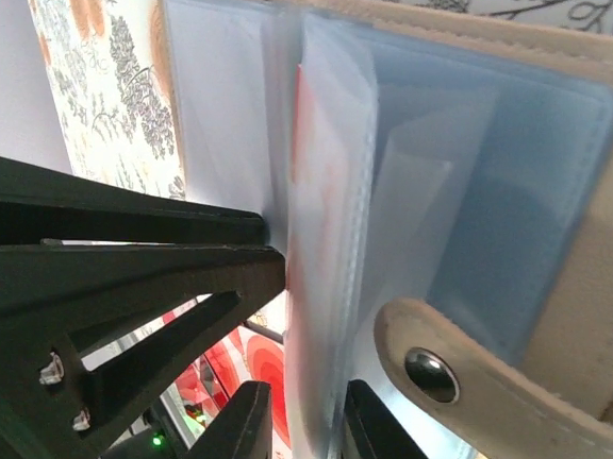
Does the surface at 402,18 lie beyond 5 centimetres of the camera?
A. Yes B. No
A
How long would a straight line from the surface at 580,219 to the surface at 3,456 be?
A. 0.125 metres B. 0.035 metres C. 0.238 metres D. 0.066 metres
A
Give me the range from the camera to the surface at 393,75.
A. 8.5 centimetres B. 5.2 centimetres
A
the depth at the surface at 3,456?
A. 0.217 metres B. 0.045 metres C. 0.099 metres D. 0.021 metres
C
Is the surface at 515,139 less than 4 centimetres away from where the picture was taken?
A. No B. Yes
A
